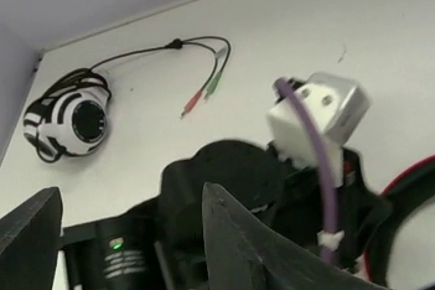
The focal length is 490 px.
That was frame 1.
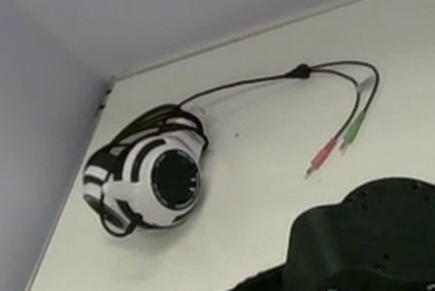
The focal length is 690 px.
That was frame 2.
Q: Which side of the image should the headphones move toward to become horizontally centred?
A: right
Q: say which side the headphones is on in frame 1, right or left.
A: left
